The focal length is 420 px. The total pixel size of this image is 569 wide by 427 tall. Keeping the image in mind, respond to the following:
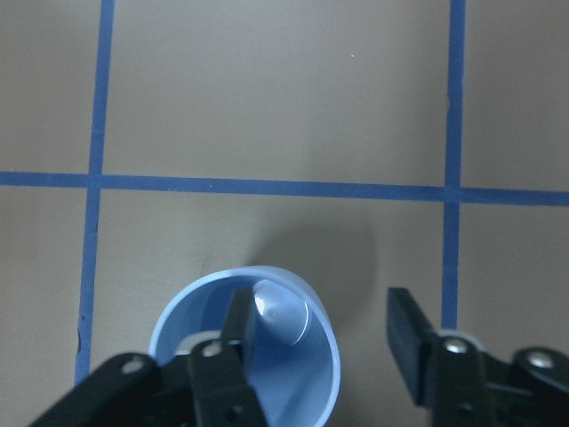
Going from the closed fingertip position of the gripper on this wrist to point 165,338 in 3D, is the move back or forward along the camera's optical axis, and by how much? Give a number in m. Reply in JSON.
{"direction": "forward", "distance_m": 0.030}

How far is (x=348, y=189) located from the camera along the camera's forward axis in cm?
26.9

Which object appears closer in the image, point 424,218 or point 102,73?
point 424,218

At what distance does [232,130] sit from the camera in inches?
10.92

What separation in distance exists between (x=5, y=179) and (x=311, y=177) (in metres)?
0.213

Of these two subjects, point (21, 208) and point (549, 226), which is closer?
point (549, 226)

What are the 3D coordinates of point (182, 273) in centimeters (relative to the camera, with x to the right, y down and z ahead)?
(-7.2, 4.1, 27.6)

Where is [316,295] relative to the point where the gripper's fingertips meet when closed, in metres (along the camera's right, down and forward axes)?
(0.005, 0.014, 0.104)

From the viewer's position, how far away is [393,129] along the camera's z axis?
26.9 centimetres

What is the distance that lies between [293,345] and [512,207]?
161mm

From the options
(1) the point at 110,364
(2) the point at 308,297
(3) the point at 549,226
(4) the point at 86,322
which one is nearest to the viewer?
(1) the point at 110,364

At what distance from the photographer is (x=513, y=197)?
0.856 ft

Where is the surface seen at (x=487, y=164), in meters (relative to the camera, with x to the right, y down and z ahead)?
(0.124, -0.030, 0.263)

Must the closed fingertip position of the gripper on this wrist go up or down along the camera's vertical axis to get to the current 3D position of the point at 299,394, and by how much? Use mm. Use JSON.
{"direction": "down", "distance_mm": 50}

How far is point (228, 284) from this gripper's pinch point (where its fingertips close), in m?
0.091

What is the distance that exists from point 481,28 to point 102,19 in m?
0.255

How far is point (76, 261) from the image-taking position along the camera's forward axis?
11.09 inches

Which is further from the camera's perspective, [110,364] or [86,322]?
[86,322]

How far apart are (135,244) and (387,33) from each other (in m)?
0.217

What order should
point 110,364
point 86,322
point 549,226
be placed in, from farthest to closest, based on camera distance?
point 86,322 → point 549,226 → point 110,364

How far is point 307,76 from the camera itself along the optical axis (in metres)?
0.275

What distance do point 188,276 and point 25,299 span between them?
0.116 m

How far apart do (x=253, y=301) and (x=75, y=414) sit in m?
0.064

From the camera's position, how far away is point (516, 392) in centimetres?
9.3

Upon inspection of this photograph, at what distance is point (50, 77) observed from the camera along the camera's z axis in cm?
29.0

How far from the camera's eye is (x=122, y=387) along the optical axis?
95mm

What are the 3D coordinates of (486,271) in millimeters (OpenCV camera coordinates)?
(122, 37, 260)
